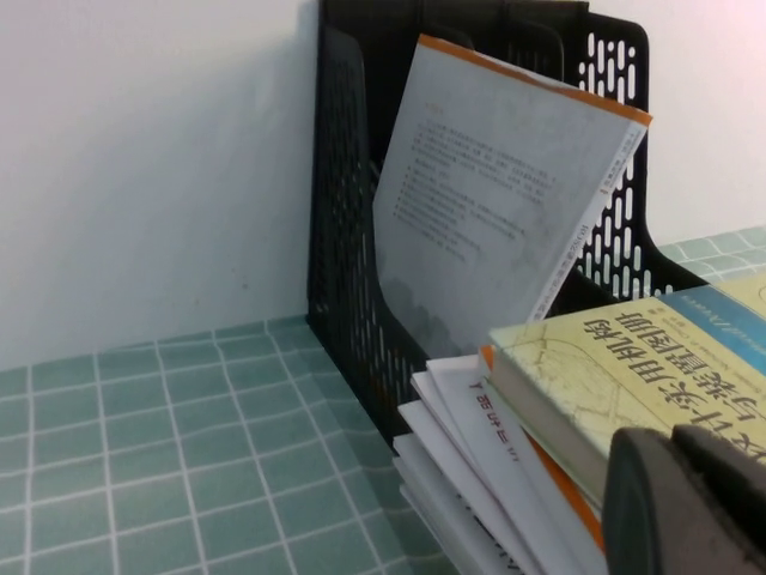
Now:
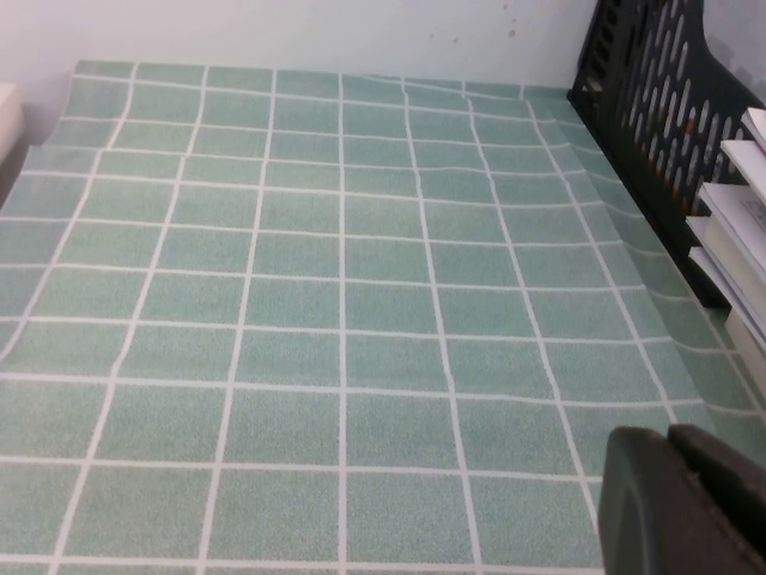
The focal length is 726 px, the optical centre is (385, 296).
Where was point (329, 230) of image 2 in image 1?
[100, 533]
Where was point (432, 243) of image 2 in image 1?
[200, 517]
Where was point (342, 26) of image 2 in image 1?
[88, 315]
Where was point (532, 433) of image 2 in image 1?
out of view
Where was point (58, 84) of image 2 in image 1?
out of view
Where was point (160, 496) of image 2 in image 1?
out of view
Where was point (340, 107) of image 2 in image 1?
[99, 389]
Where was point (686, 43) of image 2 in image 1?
[370, 298]
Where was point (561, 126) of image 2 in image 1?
[303, 354]
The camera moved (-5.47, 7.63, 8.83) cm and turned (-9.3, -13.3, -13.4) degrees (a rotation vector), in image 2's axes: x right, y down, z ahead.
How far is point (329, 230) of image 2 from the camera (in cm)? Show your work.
In image 1: (100, 533)
Lens distortion: small
With the camera's turn undone = (100, 533) rotated by (9.3, 13.3, 13.4) degrees = (257, 352)
Parallax in y = 352 − 230 = 122 px
Pixels from centre = 352 − 296 = 56 px
Depth = (focal length × move down − pixels from centre × move ahead) ÷ parallax = (726 × 7.63 − 56 × 8.83) ÷ 122 = (5539.38 − 494.48) ÷ 122 = 5044.9 ÷ 122 = 41.4 cm
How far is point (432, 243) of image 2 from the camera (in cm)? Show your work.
In image 1: (200, 517)
Lens distortion: small
With the camera's turn undone = (200, 517) rotated by (9.3, 13.3, 13.4) degrees = (345, 362)
Parallax in y = 362 − 243 = 119 px
Pixels from centre = 362 − 296 = 66 px
Depth = (focal length × move down − pixels from centre × move ahead) ÷ parallax = (726 × 7.63 − 66 × 8.83) ÷ 119 = (5539.38 − 582.78) ÷ 119 = 4956.6 ÷ 119 = 41.7 cm
